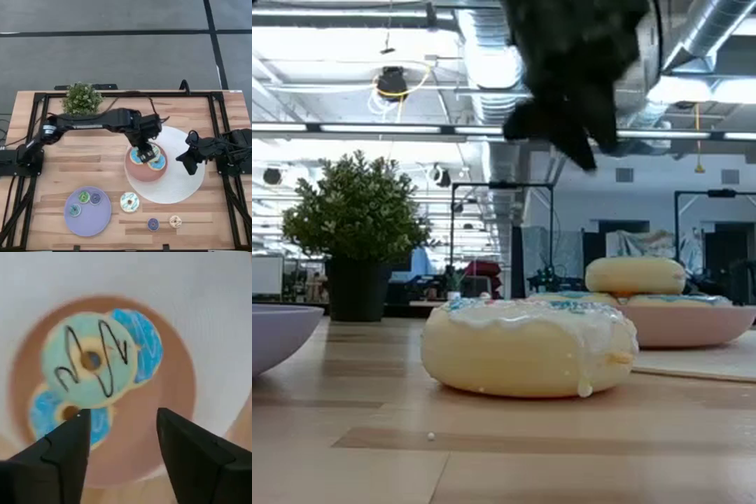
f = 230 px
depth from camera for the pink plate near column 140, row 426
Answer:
About 0.253m.
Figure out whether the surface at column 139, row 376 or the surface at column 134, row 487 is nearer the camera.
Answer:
The closer one is the surface at column 139, row 376.
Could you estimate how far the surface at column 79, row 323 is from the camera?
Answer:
I'd estimate 0.180m.
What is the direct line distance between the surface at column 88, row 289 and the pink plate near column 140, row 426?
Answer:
0.159m or so.
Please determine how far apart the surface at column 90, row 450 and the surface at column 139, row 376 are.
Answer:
That's roughly 0.086m.
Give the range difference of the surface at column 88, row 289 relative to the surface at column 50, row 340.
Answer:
The gap is 0.068m.
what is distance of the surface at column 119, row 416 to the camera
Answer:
It's roughly 0.247m from the lens.
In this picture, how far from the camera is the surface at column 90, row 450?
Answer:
That's 0.214m.
